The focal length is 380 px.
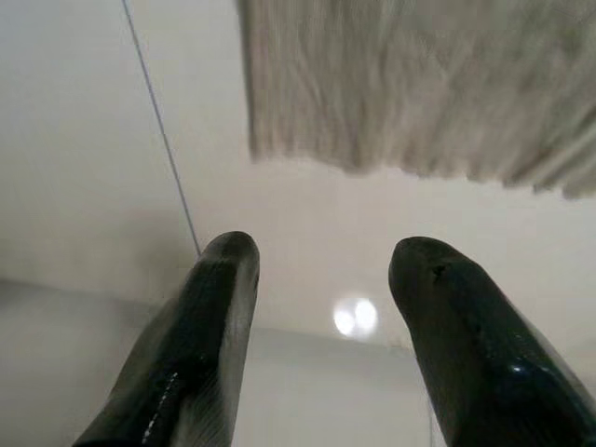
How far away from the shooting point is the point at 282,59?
237 millimetres

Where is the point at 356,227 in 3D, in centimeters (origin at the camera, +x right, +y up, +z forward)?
(6.4, -1.1, 41.1)

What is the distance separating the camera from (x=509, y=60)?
0.681 ft

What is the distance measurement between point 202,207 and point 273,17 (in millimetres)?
255

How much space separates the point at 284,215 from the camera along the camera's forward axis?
1.357 feet

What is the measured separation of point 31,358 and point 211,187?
78.4 centimetres

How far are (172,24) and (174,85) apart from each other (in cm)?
5.0

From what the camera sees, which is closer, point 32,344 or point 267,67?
point 267,67

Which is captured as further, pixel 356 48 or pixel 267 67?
pixel 267 67

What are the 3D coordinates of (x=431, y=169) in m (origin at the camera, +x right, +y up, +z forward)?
(0.113, 0.041, 0.315)

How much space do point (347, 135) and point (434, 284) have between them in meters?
0.22

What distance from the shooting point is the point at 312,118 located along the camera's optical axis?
275 mm

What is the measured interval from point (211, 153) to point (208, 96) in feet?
0.21

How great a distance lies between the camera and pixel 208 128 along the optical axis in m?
0.32

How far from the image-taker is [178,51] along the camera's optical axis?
0.862ft

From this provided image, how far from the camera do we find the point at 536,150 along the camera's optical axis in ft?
0.90

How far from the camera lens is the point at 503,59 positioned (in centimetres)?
20.8

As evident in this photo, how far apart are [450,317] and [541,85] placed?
217 mm

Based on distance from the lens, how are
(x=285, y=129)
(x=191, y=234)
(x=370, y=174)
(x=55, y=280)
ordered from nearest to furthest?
(x=285, y=129)
(x=370, y=174)
(x=191, y=234)
(x=55, y=280)

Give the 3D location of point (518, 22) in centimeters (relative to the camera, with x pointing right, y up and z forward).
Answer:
(11.2, 10.0, 18.9)

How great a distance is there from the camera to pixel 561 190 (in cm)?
31.6

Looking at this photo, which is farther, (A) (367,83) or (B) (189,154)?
(B) (189,154)

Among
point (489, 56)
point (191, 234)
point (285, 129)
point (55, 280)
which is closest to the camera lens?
point (489, 56)
